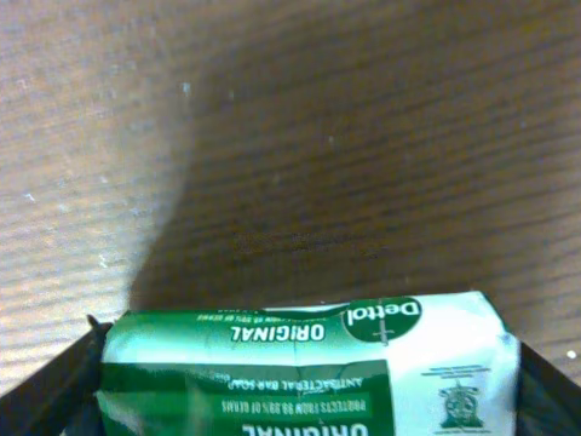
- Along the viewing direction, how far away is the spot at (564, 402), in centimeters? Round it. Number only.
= 6
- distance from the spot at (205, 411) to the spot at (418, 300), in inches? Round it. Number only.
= 2
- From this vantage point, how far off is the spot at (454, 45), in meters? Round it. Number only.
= 0.08
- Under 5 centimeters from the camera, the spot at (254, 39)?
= No
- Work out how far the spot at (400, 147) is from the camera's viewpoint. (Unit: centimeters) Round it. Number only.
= 9
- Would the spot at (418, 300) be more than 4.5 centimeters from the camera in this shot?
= Yes
